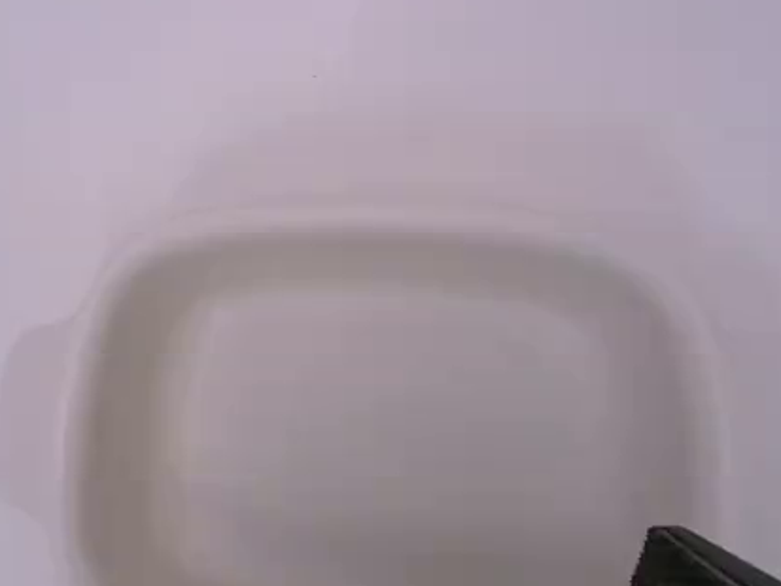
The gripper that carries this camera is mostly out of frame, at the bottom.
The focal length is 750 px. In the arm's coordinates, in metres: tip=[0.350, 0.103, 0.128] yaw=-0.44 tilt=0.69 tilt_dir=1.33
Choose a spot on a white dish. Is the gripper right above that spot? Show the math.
White dish: at (384, 445)
Going straight down, the gripper lands at: (372, 509)
Offset right in the picture: about 0.005 m
Offset up in the picture: about 0.021 m
Picture right, in the arm's axes = (cos(yaw), sin(yaw)) = (cos(-0.44), sin(-0.44)) = (0.905, -0.426)
Picture up, in the arm's axes = (-sin(yaw), cos(yaw)) = (0.426, 0.905)
Move = offset right * picture right + offset up * picture up = 0.005 * (0.905, -0.426) + 0.021 * (0.426, 0.905) = (0.013, 0.017) m
Goal = tip + move = (0.350, 0.103) + (0.013, 0.017) = (0.363, 0.120) m
Distance to move = sqrt(0.013^2 + 0.017^2) = 0.021 m
Lined up (within 0.02 m)? 0.021 >= 0.02, so no
